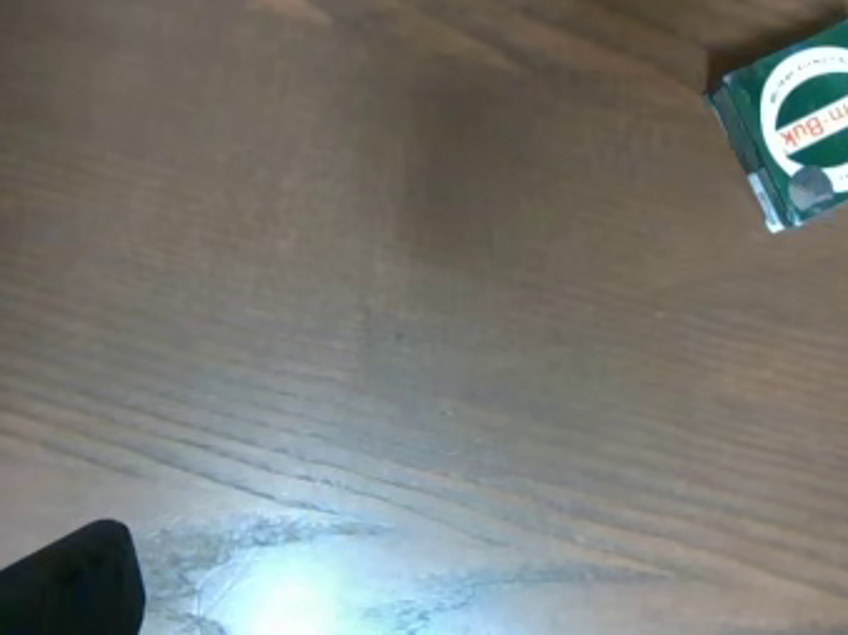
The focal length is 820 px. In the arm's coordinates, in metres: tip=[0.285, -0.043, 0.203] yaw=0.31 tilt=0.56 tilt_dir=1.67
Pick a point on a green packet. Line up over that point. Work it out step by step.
Green packet: pixel (811, 108)
Going straight down, the gripper lands at: (443, 422)
Error right in the picture ~ 0.135 m
Error up in the picture ~ 0.119 m
Picture right, in the arm's axes = (cos(yaw), sin(yaw)) = (cos(0.31), sin(0.31)) = (0.952, 0.305)
Picture up, in the arm's axes = (-sin(yaw), cos(yaw)) = (-0.305, 0.952)
Move = error right * picture right + error up * picture up = 0.135 * (0.952, 0.305) + 0.119 * (-0.305, 0.952) = (0.092, 0.154) m
New position = tip + move = (0.285, -0.043) + (0.092, 0.154) = (0.377, 0.111) m
Distance to move = sqrt(0.092**2 + 0.154**2) = 0.179 m
Already lined up (within 0.02 m)? 0.179 >= 0.02, so no
